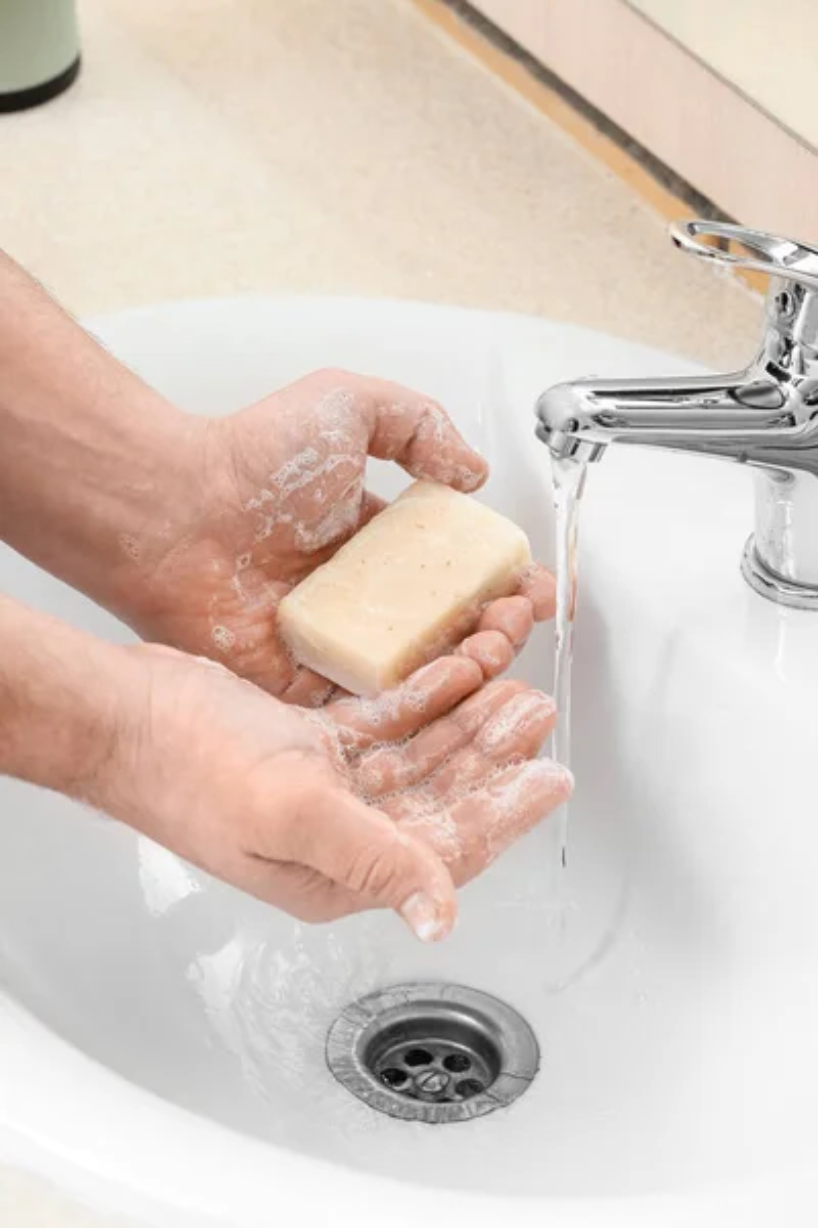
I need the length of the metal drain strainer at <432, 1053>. It's 2.8 in long.
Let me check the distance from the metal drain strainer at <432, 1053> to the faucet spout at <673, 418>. 9.5 in or so.
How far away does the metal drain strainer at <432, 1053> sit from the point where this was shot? It's about 43.2 in away.
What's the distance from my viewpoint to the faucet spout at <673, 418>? It's 39.8 in away.
